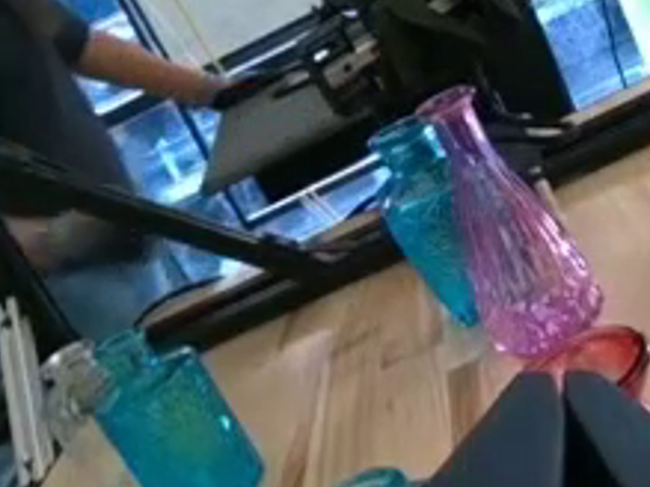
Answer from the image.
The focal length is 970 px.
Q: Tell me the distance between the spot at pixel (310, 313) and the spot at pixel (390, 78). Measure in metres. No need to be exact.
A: I'd say 0.24 metres.
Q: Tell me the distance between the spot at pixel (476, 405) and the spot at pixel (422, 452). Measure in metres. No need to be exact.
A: I'd say 0.04 metres.
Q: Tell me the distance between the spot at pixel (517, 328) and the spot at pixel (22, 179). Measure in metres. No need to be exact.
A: I'd say 0.43 metres.
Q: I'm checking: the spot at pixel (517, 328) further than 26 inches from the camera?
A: no
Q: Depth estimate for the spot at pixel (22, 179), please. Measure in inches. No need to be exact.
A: Its depth is about 31 inches.
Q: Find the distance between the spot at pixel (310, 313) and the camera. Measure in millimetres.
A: Depth: 772 millimetres.
